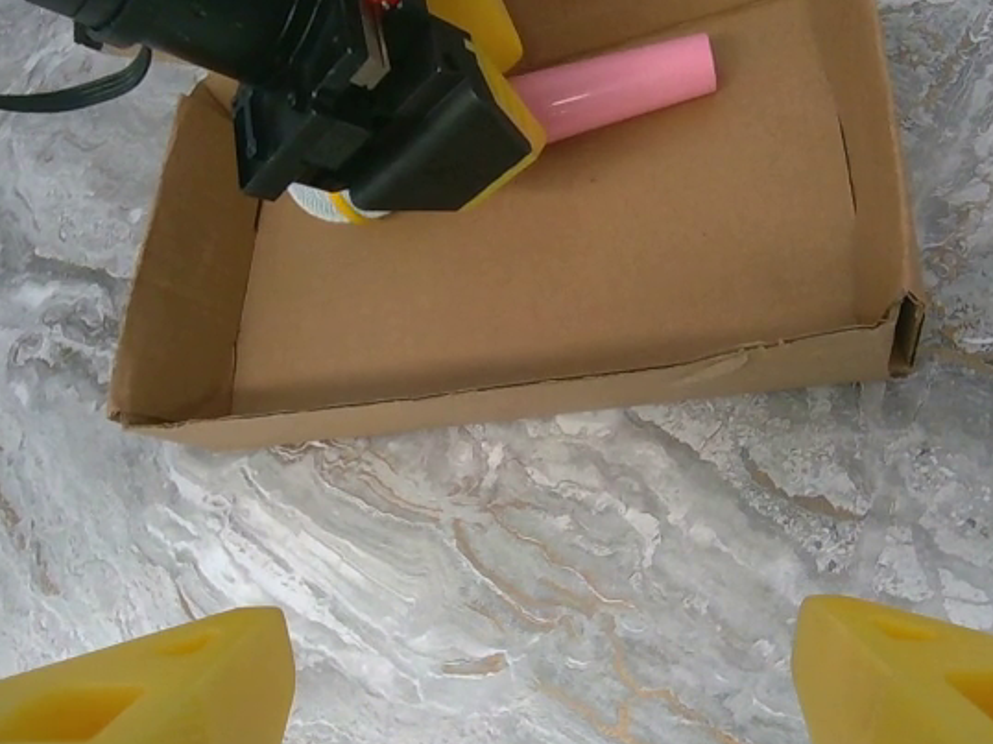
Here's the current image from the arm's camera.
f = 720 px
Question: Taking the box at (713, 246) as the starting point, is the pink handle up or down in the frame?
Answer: up

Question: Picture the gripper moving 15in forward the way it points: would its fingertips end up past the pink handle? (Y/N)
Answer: Y

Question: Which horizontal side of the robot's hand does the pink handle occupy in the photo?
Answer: right

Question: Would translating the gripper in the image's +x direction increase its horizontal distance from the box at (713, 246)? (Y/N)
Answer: N

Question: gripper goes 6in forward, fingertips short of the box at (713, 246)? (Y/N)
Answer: Y

